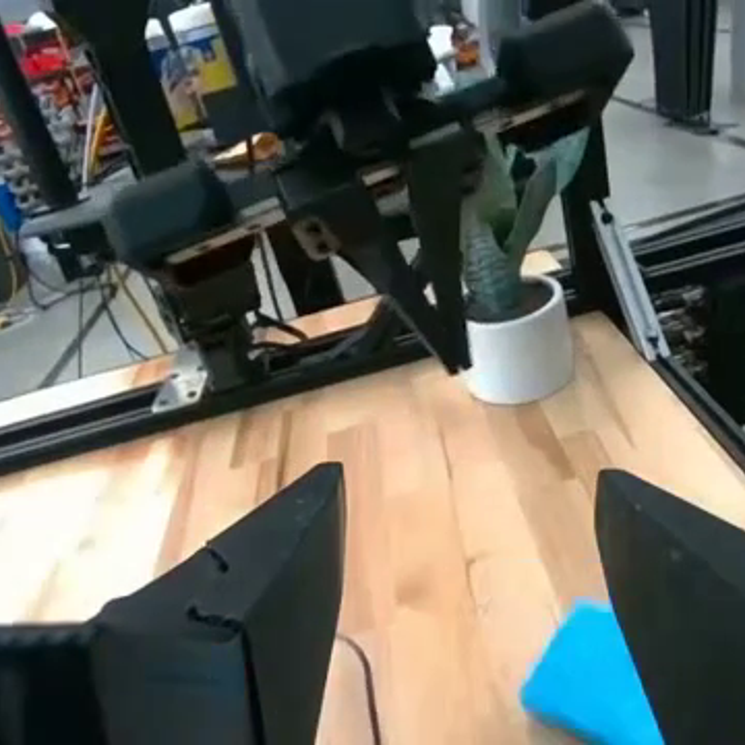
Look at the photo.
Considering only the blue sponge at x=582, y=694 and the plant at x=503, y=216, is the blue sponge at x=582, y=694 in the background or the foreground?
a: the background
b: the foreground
b
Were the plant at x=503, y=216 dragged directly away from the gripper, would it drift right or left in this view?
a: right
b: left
a
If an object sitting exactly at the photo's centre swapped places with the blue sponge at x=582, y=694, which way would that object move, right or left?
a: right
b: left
a
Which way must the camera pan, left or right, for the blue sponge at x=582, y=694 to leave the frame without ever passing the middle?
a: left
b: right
a
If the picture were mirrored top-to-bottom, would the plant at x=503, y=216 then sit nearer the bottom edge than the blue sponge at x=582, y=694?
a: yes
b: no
a
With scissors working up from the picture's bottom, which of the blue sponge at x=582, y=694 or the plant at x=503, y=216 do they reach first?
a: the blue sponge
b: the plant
a
